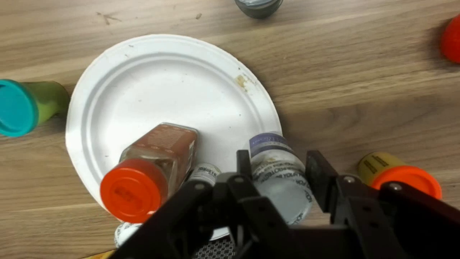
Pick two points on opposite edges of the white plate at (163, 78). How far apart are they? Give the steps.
Real span ≈ 20.4 cm
Edges: (65, 137), (260, 83)
Apparent span = √((260 - 65)² + (137 - 83)²) = 202 px
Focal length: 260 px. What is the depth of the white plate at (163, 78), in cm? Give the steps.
Distance = focal length · real span / apparent span = 260 · 20.4 / 202 = 26.3 cm
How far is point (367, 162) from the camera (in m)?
0.248
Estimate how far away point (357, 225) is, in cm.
8.8
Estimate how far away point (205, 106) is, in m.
0.262
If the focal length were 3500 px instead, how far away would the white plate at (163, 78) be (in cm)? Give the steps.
Distance = focal length · real span / apparent span = 3500 · 20.4 / 202 = 353.5 cm
